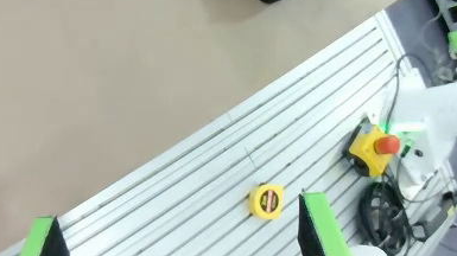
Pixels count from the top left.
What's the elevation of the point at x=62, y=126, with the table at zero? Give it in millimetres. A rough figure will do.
Its height is 0 mm.
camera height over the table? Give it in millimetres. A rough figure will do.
It's 481 mm up.
